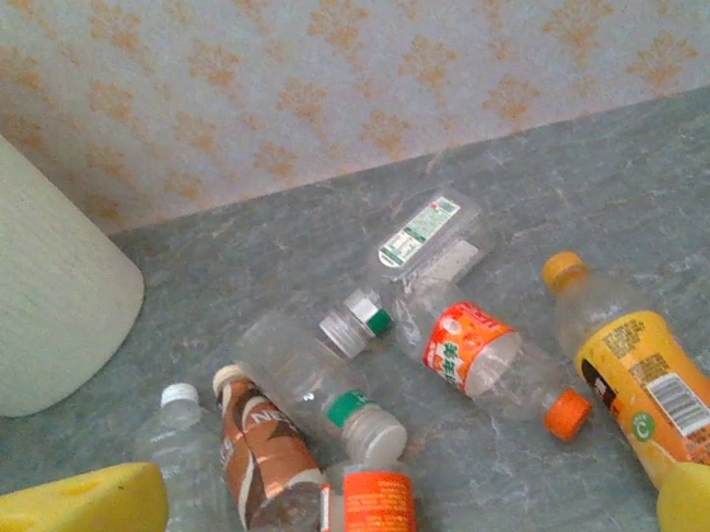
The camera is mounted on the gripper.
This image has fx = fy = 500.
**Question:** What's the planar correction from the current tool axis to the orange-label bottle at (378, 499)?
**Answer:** Move 0.8 inches left and 6.3 inches down to align with the orange-label bottle at (378, 499).

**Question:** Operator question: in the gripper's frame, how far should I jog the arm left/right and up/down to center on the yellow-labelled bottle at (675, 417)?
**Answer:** In the gripper frame, pointing the fingers straight at the yellow-labelled bottle at (675, 417) calls for a shift of 5.4 inches right and 3.8 inches down.

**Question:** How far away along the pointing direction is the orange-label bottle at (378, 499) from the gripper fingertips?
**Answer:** 5.5 inches or so.

